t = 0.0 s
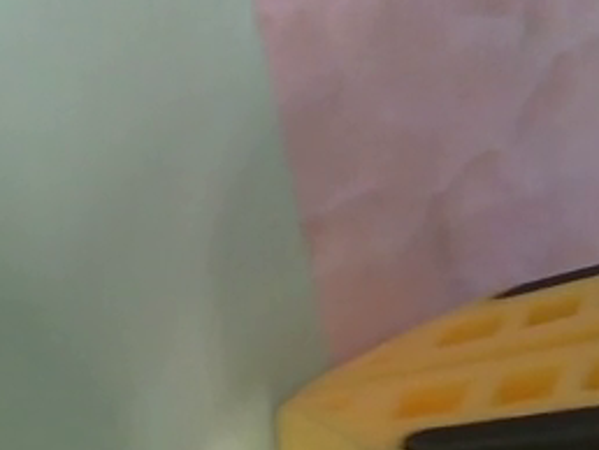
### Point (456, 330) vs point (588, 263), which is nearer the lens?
Point (456, 330) is nearer the lens.

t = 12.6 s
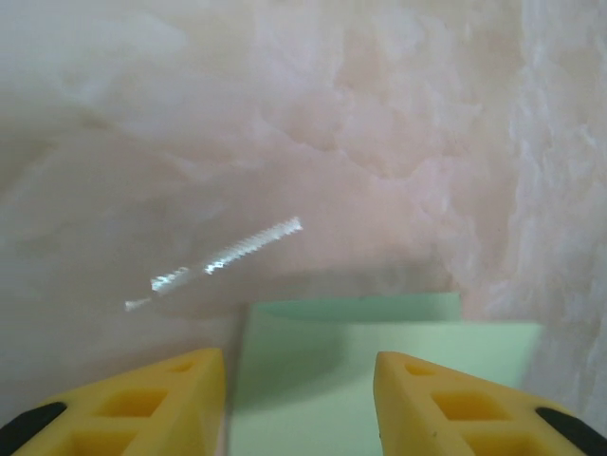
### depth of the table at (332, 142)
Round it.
12cm, roughly.

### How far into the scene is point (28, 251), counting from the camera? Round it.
It's roughly 8cm from the lens.

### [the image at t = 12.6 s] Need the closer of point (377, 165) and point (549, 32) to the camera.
That's point (377, 165).

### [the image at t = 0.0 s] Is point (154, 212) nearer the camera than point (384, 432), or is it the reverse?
It's point (384, 432).

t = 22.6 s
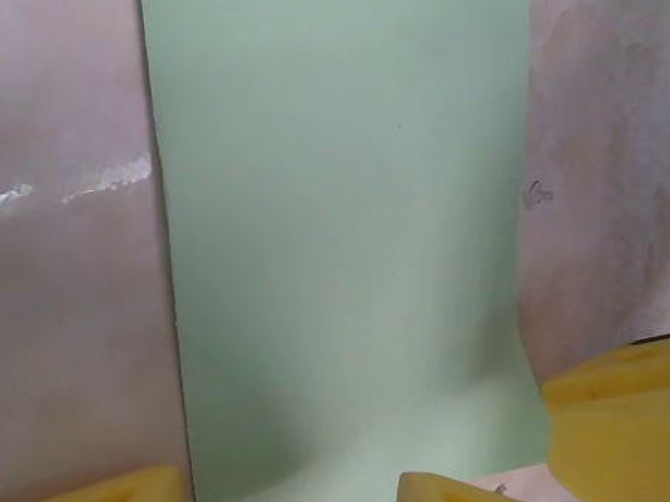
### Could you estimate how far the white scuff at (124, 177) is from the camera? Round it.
Roughly 8cm.

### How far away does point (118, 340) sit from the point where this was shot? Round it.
I'd say 8cm.

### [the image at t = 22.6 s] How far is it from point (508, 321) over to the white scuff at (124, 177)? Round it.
That's roughly 11cm.

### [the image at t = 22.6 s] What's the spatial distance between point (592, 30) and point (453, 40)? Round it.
Close to 6cm.

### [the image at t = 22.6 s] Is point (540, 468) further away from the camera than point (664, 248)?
no

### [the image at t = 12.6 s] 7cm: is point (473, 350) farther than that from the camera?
yes

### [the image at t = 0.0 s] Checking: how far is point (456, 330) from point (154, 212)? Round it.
That's roughly 5cm.

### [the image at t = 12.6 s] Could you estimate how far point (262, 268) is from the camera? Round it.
Close to 11cm.

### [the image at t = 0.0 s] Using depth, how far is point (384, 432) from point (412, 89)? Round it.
I get 6cm.

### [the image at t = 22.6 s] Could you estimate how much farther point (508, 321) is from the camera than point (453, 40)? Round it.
About 2cm.

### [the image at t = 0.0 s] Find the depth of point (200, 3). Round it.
The camera is 13cm from point (200, 3).

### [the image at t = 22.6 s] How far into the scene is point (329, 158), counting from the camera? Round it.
Around 11cm.

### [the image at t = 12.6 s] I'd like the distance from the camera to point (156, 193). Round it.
Close to 9cm.

